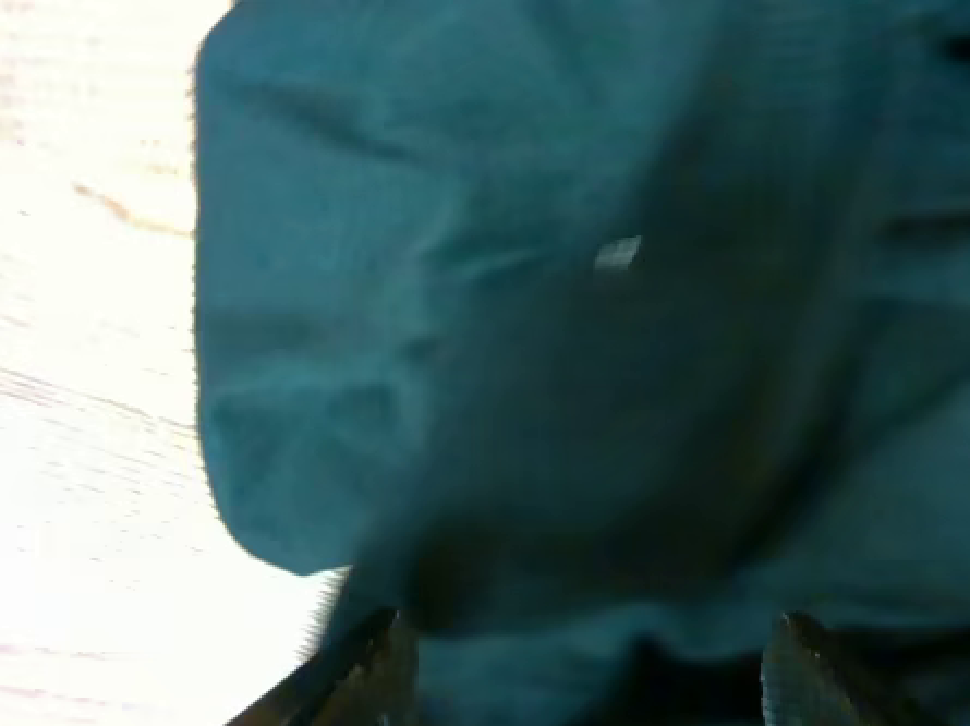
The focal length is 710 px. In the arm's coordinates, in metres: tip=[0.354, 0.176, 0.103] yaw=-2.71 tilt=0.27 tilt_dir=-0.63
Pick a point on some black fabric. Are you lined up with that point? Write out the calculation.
Black fabric: pixel (803, 415)
Where the gripper would land: (635, 459)
Gap right in the image ≈ 0.043 m
Gap up in the image ≈ 0.011 m
Image right, in the arm's axes = (cos(yaw), sin(yaw)) = (cos(-2.71), sin(-2.71)) = (-0.908, -0.418)
Image up, in the arm's axes = (-sin(yaw), cos(yaw)) = (0.418, -0.908)
Move = gap right × image right + gap up × image up = 0.043 × (-0.908, -0.418) + 0.011 × (0.418, -0.908) = (-0.034, -0.028) m
Goal = tip + move = (0.354, 0.176) + (-0.034, -0.028) = (0.320, 0.148) m
Distance to move = √((-0.034)² + (-0.028)²) = 0.044 m
Lined up (within 0.02 m)? 0.044 ≥ 0.02, so no
